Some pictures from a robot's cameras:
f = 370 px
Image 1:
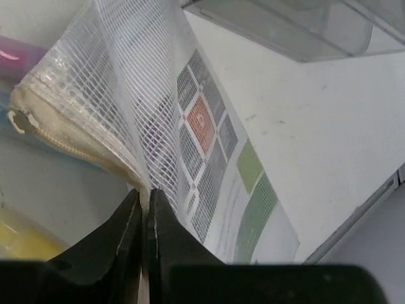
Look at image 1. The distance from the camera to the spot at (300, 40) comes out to 34.2 centimetres.
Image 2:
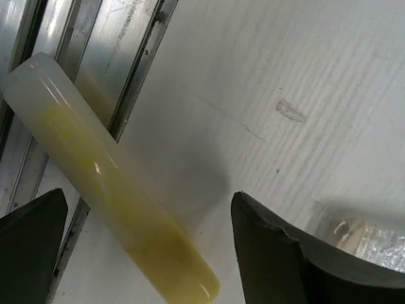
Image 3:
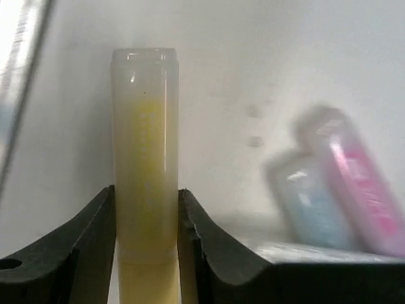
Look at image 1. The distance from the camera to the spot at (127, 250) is 8.5 centimetres.
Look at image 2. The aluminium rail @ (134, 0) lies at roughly 12.5 centimetres from the camera.
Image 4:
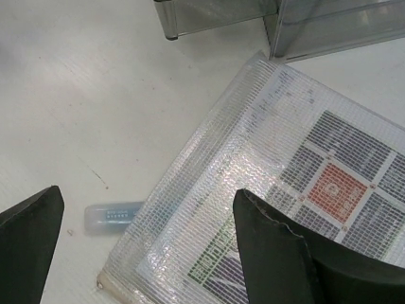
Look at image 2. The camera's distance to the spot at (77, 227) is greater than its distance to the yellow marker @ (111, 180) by 2.3 centimetres.
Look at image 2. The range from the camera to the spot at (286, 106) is 14.6 centimetres.
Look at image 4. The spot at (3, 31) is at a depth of 36.4 centimetres.
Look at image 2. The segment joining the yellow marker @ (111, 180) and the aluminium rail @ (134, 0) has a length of 6.3 centimetres.
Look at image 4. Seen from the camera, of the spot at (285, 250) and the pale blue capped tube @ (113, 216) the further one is the pale blue capped tube @ (113, 216).
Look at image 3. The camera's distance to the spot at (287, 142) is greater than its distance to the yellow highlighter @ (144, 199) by 6.1 centimetres.
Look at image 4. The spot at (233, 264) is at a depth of 27.2 centimetres.
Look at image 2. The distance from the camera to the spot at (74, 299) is 16.7 centimetres.
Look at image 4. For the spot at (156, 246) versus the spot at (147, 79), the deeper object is the spot at (147, 79).
